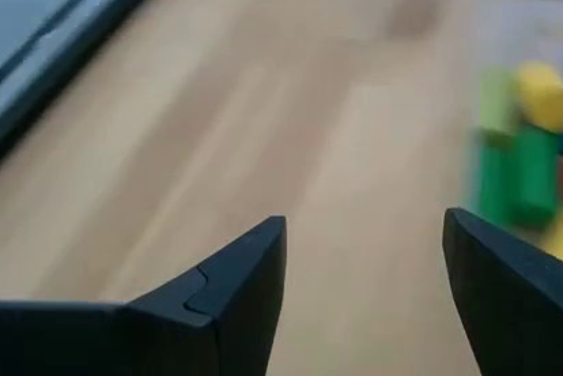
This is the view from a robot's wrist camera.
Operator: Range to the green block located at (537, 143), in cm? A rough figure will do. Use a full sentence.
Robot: Along the camera's viewing axis, the green block located at (537, 143) is 29 cm out.
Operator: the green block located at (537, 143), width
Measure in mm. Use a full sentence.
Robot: Side to side, the width of the green block located at (537, 143) is about 26 mm.
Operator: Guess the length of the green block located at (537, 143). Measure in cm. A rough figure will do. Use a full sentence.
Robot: At full length, the green block located at (537, 143) measures close to 7 cm.
